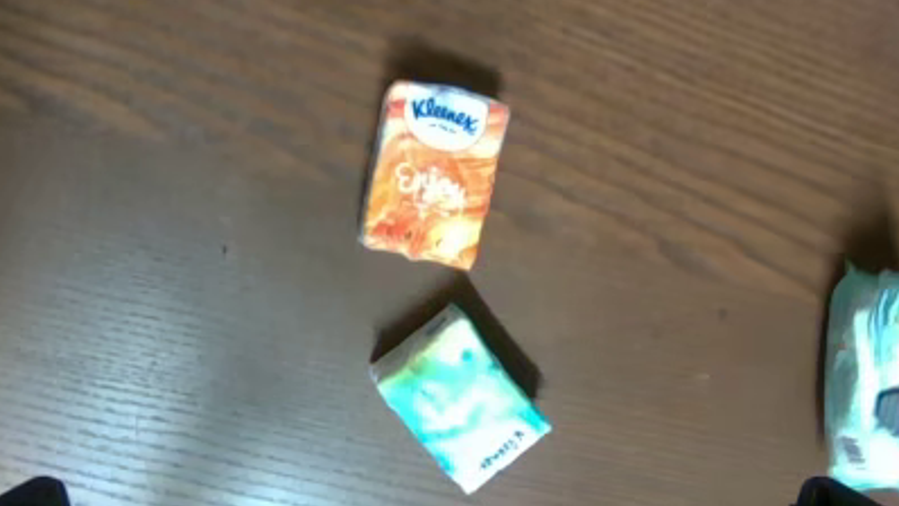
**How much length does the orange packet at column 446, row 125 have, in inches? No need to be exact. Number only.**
3

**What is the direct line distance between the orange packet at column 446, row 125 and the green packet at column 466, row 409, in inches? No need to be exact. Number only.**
5

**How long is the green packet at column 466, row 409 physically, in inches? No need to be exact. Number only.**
3

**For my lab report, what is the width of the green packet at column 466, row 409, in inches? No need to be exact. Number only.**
2

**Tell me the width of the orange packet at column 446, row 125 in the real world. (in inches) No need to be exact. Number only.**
2

